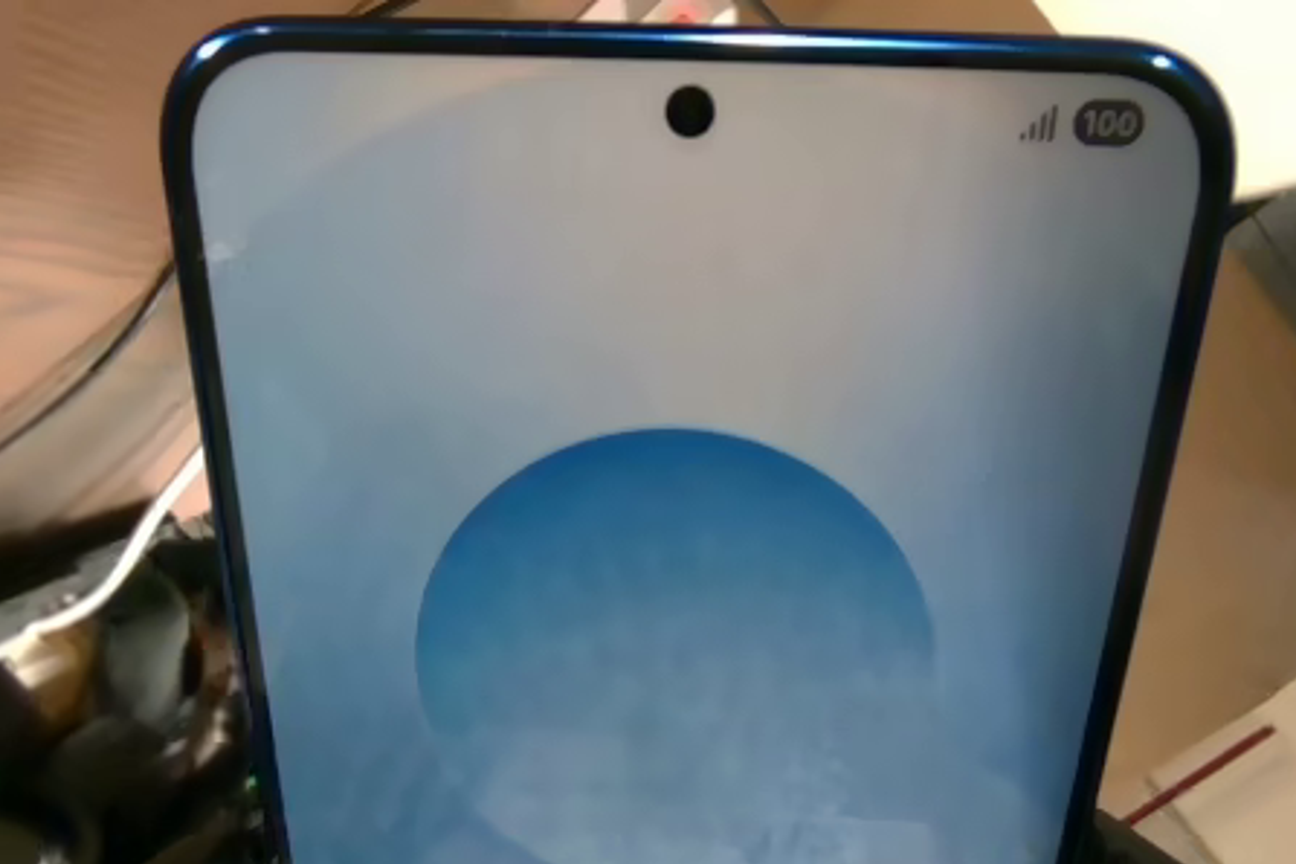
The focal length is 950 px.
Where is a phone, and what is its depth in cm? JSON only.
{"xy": [697, 317], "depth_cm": 7.1}
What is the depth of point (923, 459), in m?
0.075
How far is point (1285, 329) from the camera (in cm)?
83.3
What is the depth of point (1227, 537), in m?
0.870
